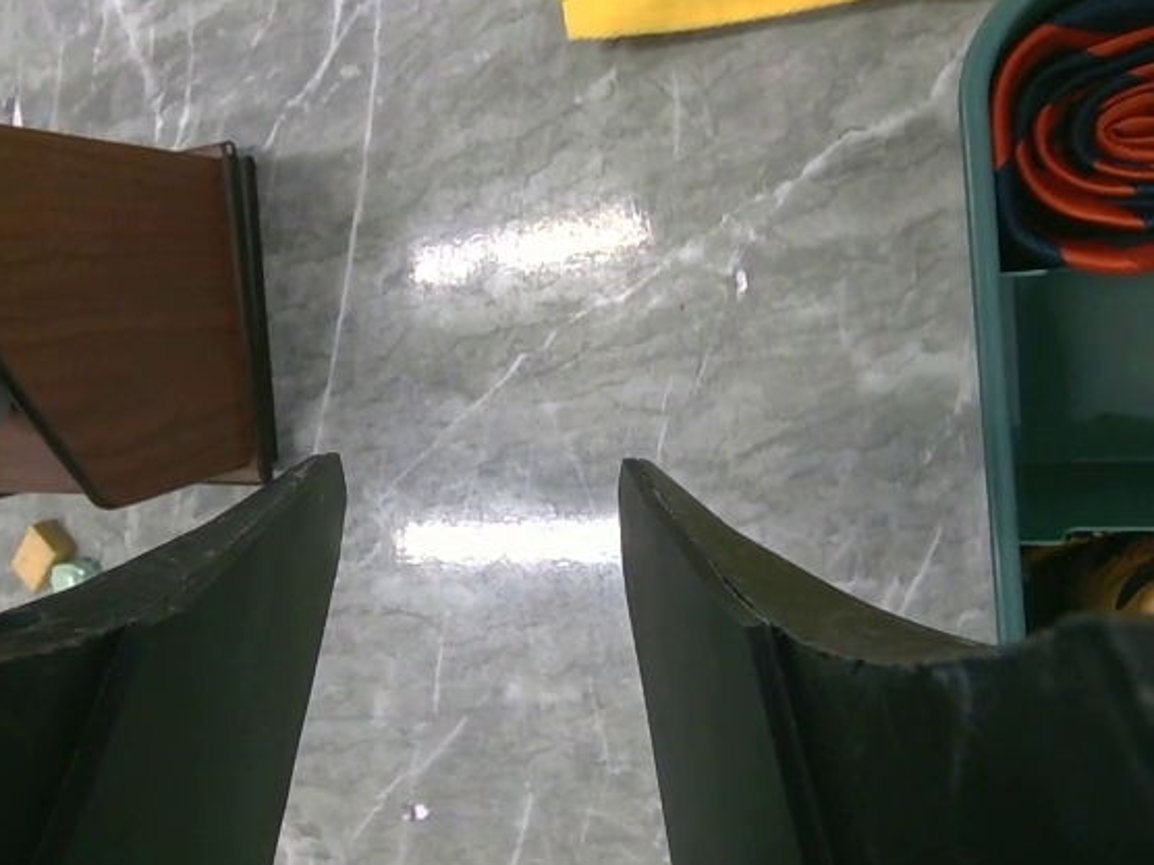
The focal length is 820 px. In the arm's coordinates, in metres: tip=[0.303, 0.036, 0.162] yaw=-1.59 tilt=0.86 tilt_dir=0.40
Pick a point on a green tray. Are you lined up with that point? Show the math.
Green tray: at (1051, 326)
Going straight down, the gripper lands at: (684, 383)
Gap right in the picture ~ 0.107 m
Gap up in the picture ~ 0.022 m
Picture right, in the arm's axes = (cos(yaw), sin(yaw)) = (cos(-1.59), sin(-1.59)) = (-0.019, -1.000)
Picture up, in the arm's axes = (-sin(yaw), cos(yaw)) = (1.000, -0.019)
Move = gap right * picture right + gap up * picture up = 0.107 * (-0.019, -1.000) + 0.022 * (1.000, -0.019) = (0.020, -0.107) m
Goal = tip + move = (0.303, 0.036) + (0.020, -0.107) = (0.323, -0.071) m
Length of the move = sqrt(0.020**2 + (-0.107)**2) = 0.109 m
Lined up (within 0.02 m)? 0.109 >= 0.02, so no
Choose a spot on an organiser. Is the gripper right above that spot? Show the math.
Organiser: at (86, 326)
Going straight down, the gripper lands at: (684, 383)
Gap right in the picture ~ -0.181 m
Gap up in the picture ~ 0.021 m
Picture right, in the arm's axes = (cos(yaw), sin(yaw)) = (cos(-1.59), sin(-1.59)) = (-0.019, -1.000)
Picture up, in the arm's axes = (-sin(yaw), cos(yaw)) = (1.000, -0.019)
Move = gap right * picture right + gap up * picture up = -0.181 * (-0.019, -1.000) + 0.021 * (1.000, -0.019) = (0.024, 0.181) m
Goal = tip + move = (0.303, 0.036) + (0.024, 0.181) = (0.327, 0.217) m
Length of the move = sqrt(0.024**2 + 0.181**2) = 0.183 m
Lined up (within 0.02 m)? 0.183 >= 0.02, so no
